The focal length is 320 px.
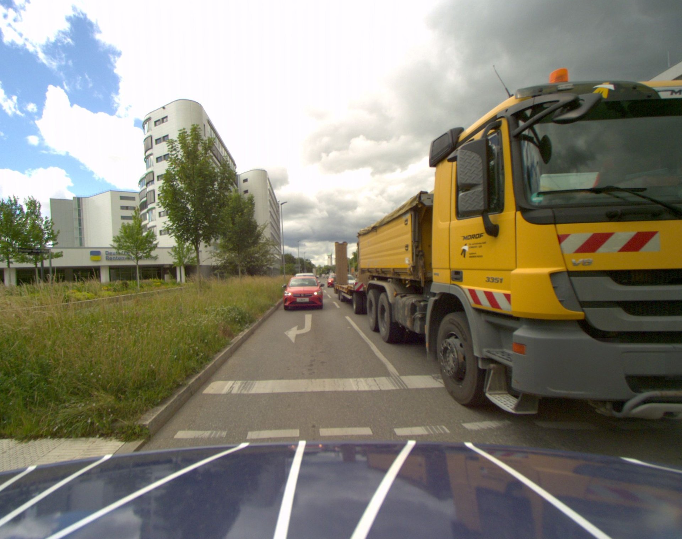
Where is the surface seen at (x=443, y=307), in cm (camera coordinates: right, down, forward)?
(114, 44, 387)

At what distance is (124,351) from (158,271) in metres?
53.3

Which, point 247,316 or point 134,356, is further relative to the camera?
point 247,316

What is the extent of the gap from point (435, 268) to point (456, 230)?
3.29 feet

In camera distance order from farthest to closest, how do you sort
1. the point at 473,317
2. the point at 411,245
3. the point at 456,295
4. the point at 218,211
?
1. the point at 218,211
2. the point at 411,245
3. the point at 456,295
4. the point at 473,317

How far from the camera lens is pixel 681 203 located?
3.05m

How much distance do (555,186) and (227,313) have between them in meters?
7.16

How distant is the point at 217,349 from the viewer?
19.3 ft

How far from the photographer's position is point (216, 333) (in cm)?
635

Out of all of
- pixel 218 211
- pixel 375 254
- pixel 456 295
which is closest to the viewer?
pixel 456 295

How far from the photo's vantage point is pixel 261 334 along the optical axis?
8.69 metres

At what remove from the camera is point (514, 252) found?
2792mm

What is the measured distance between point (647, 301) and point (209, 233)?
11.9 meters

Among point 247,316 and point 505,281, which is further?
point 247,316

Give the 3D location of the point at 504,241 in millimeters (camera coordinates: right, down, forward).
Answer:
(1314, -222, 2855)

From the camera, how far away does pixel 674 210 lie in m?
2.86

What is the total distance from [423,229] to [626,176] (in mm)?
2366

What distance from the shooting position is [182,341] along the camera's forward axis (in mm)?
5162

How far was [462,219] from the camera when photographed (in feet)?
10.1

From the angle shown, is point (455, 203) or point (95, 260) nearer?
point (455, 203)

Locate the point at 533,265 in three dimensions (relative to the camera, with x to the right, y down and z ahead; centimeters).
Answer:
(147, -3, 272)

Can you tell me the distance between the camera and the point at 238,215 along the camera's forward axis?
20229mm

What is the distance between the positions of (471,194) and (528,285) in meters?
1.04
